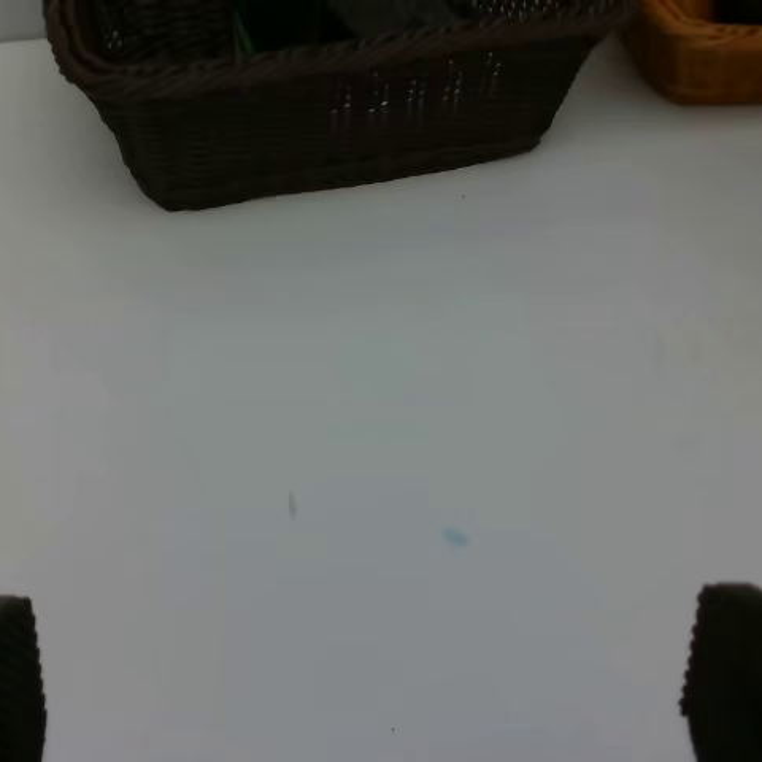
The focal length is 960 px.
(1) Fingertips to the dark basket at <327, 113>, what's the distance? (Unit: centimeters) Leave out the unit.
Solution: 41.7
